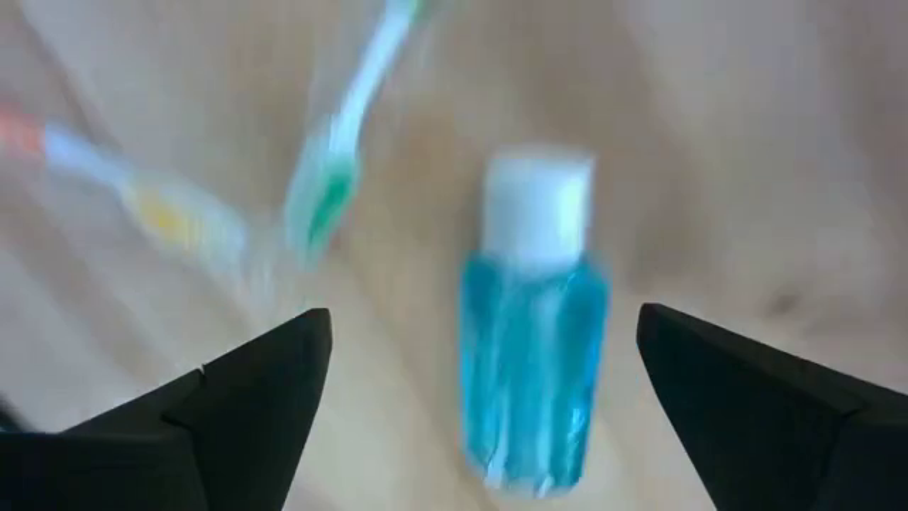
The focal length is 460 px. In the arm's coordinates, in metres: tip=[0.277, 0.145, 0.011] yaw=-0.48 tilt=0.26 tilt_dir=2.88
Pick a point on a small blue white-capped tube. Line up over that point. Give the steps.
Small blue white-capped tube: pixel (528, 341)
Going straight down, the gripper lands at: (500, 314)
Gap right in the image ≈ 0.007 m
Gap up in the image ≈ -0.005 m
Image right, in the arm's axes = (cos(yaw), sin(yaw)) = (cos(-0.48), sin(-0.48)) = (0.887, -0.462)
Image up, in the arm's axes = (-sin(yaw), cos(yaw)) = (0.462, 0.887)
Move = gap right · image right + gap up · image up = 0.007 · (0.887, -0.462) + (-0.005) · (0.462, 0.887) = (0.004, -0.008) m
Target = tip + move = (0.277, 0.145) + (0.004, -0.008) = (0.281, 0.137) m
Length of the move = √(0.004² + (-0.008)²) = 0.009 m
Lined up to begin with (within 0.02 m)? 0.009 < 0.02, so yes
